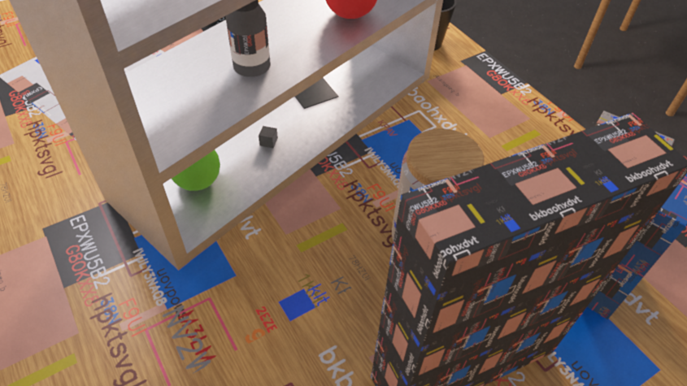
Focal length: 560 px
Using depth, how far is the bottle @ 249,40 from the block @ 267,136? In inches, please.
6.8

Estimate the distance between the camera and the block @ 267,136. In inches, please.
29.2

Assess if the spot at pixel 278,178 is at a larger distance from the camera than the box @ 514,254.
yep

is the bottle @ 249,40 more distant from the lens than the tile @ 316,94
nope

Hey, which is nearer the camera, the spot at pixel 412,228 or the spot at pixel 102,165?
spot at pixel 412,228

